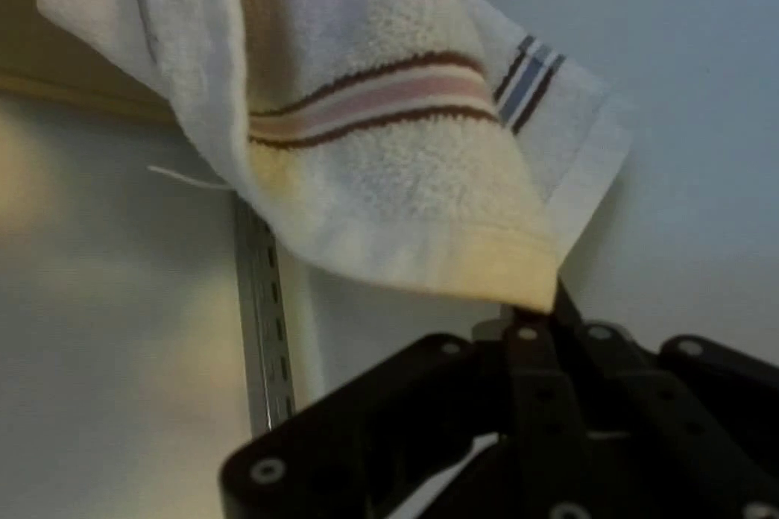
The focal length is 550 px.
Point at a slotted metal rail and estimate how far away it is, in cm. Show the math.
Pixel: (265, 318)
Edge pixels: (241, 317), (284, 313)
Apparent size = √((284 - 241)² + (317 - 313)²) = 43 px
Real size ≈ 3.7 cm
Distance = focal length × real size / apparent size = 550 × 3.7 / 43 = 47.3 cm
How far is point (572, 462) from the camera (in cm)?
7.8
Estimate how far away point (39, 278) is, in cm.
39.7
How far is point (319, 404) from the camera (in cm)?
10.1
